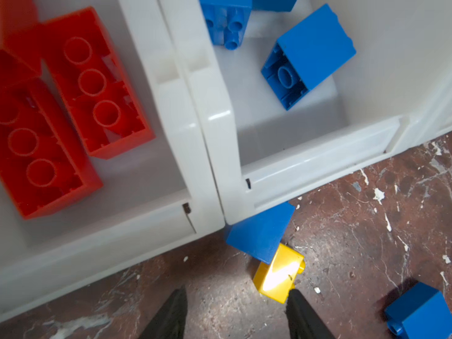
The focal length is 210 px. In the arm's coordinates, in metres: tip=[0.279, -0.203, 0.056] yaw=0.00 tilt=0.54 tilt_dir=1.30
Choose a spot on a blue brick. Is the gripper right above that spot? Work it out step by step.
Blue brick: pixel (258, 232)
Spot straight below the gripper: (224, 267)
Gap right in the image ≈ 0.019 m
Gap up in the image ≈ 0.024 m
Image right, in the arm's axes = (cos(yaw), sin(yaw)) = (cos(0.00), sin(0.00)) = (1.000, 0.000)
Image up, in the arm's axes = (-sin(yaw), cos(yaw)) = (0.000, 1.000)
Move = gap right × image right + gap up × image up = 0.019 × (1.000, 0.000) + 0.024 × (0.000, 1.000) = (0.019, 0.024) m
Target = tip + move = (0.279, -0.203) + (0.019, 0.024) = (0.298, -0.179) m
Distance to move = √(0.019² + 0.024²) = 0.031 m
Lined up (within 0.02 m)? 0.031 ≥ 0.02, so no
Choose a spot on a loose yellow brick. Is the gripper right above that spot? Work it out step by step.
Loose yellow brick: pixel (278, 273)
Spot straight below the gripper: (224, 267)
Gap right in the image ≈ 0.033 m
Gap up in the image ≈ -0.001 m
Image right, in the arm's axes = (cos(yaw), sin(yaw)) = (cos(0.00), sin(0.00)) = (1.000, 0.000)
Image up, in the arm's axes = (-sin(yaw), cos(yaw)) = (0.000, 1.000)
Move = gap right × image right + gap up × image up = 0.033 × (1.000, 0.000) + (-0.001) × (0.000, 1.000) = (0.033, -0.001) m
Target = tip + move = (0.279, -0.203) + (0.033, -0.001) = (0.312, -0.204) m
Distance to move = √(0.033² + (-0.001)²) = 0.033 m
Lined up (within 0.02 m)? 0.033 ≥ 0.02, so no
